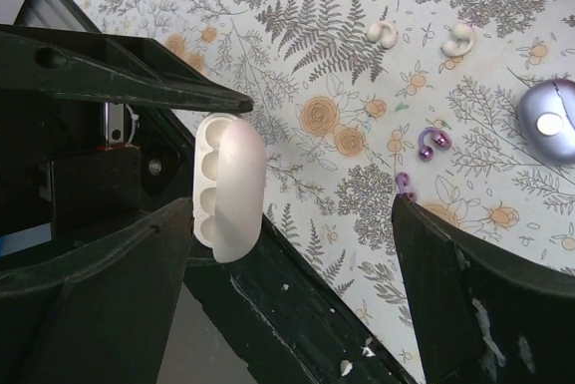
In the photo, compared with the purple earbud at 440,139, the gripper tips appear lower.
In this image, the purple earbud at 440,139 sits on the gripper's right.
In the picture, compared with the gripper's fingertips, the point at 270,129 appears higher.
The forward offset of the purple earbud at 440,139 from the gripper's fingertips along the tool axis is 13.6 cm.
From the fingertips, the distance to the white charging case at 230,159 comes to 3.7 cm.
